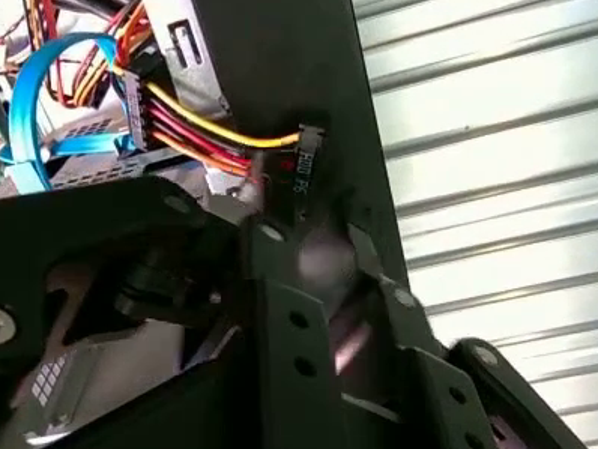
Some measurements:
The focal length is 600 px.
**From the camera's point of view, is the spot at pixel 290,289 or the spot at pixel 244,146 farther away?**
spot at pixel 244,146

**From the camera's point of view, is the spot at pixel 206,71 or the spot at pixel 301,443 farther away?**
spot at pixel 206,71

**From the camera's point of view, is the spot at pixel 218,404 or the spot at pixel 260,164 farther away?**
spot at pixel 260,164

